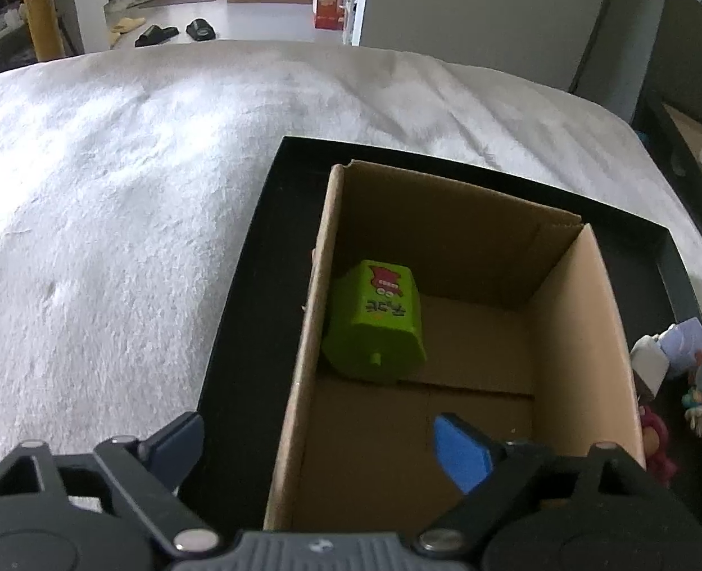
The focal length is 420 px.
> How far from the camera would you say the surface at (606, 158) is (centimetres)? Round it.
~46 centimetres
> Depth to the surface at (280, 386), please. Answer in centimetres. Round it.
~22 centimetres
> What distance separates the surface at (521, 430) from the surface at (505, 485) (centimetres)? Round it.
~16 centimetres
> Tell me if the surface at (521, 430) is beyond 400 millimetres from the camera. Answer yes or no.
no
